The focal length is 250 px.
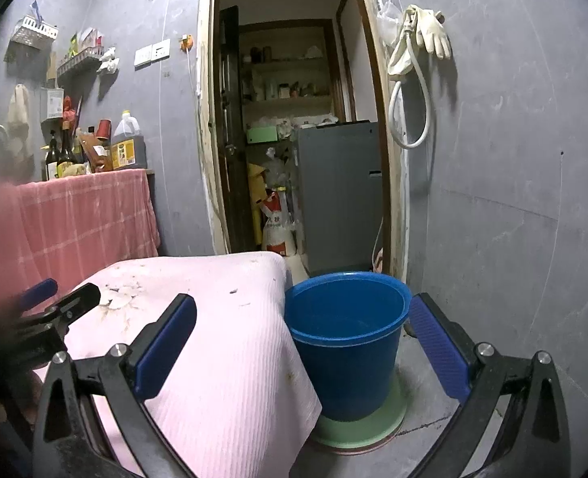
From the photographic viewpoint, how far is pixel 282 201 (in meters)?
1.846

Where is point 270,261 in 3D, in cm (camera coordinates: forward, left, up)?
(48.6, 4.6, -4.5)

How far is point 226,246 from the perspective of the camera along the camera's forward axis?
0.950 meters

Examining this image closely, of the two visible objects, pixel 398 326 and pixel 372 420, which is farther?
pixel 372 420

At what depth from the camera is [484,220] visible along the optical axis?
561 millimetres

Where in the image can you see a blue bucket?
(347, 333)

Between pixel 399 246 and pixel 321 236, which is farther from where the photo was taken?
pixel 321 236

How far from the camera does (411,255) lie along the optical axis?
3.144ft

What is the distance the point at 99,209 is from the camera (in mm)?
512

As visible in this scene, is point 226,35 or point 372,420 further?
point 226,35

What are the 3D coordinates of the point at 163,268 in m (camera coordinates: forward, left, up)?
(0.497, 0.290, -0.069)

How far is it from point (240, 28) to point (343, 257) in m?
2.192

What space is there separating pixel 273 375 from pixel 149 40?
3.980ft

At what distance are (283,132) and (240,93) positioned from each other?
20.08 inches

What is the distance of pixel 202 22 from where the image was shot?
0.659 m

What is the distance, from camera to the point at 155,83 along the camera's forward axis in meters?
0.722

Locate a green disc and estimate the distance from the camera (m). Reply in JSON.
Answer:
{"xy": [361, 430], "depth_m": 0.438}

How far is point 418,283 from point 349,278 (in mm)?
596

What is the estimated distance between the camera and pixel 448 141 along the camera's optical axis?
67.5 cm
